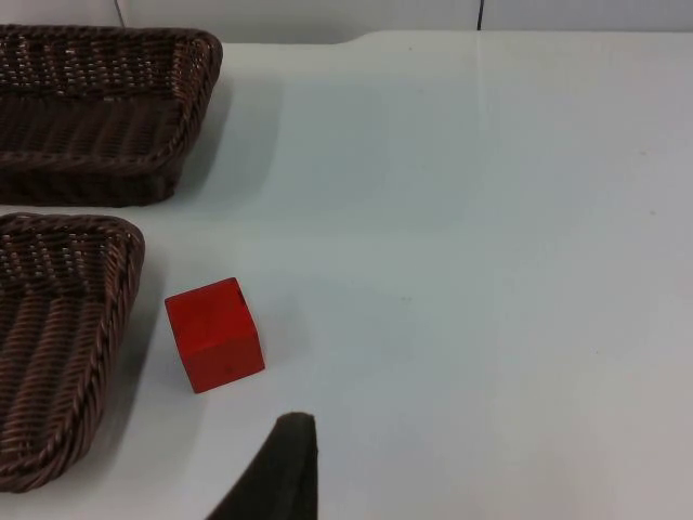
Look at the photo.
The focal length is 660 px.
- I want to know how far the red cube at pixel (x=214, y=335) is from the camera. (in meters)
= 0.411
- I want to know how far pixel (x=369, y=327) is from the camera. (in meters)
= 0.469
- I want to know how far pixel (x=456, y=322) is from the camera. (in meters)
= 0.469
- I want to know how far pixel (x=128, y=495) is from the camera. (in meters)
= 0.397
